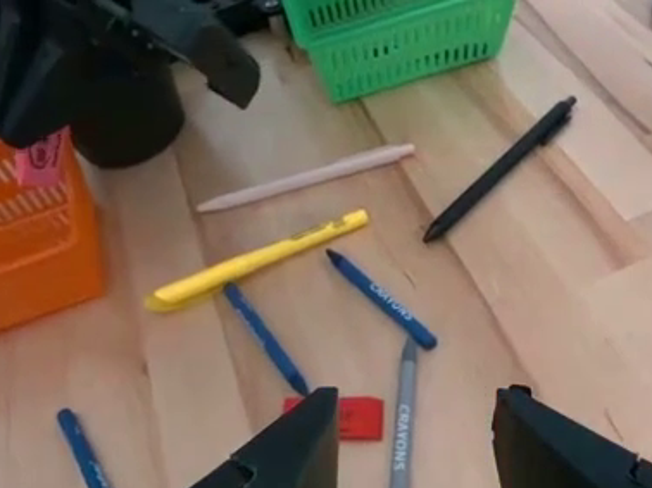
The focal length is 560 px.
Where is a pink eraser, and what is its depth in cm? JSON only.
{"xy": [38, 157], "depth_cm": 30.5}
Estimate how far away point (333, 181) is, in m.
0.36
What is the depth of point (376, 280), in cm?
31.8
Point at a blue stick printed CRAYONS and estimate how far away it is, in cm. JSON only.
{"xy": [95, 480], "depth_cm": 27.7}
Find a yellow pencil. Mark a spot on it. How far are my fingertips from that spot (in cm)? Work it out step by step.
Where the fingertips would meet: pixel (424, 408), depth ≈ 10.9 cm
Yellow pencil: pixel (169, 299), depth ≈ 32.0 cm
Forward = object depth − fingertip depth = 32.0 − 10.9 = 21.1 cm
Right of the fingertips ≈ -12.5 cm
Down from the fingertips ≈ -2.6 cm
Distance = √(forward² + right² + down²) = √(21.1² + (-12.5)² + (-2.6)²) = 24.7 cm
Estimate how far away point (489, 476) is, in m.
0.25
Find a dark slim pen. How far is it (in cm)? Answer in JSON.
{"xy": [552, 121], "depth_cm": 35.2}
